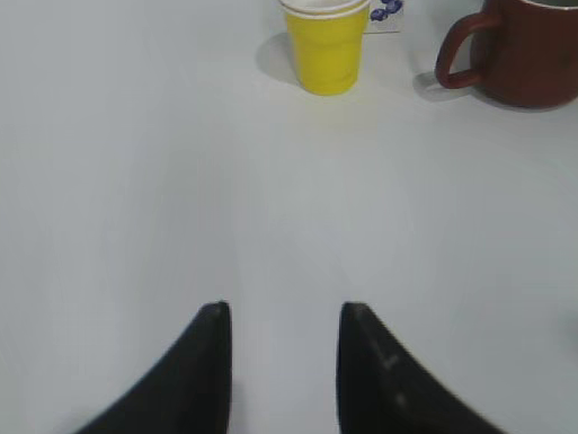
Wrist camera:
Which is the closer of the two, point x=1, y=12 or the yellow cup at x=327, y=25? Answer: the yellow cup at x=327, y=25
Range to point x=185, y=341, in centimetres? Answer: 9.8 centimetres
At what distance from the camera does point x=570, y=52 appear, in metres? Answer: 0.368 metres
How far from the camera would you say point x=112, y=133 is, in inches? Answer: 16.8 inches
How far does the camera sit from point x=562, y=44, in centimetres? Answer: 36.5 centimetres
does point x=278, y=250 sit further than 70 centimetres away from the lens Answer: nope
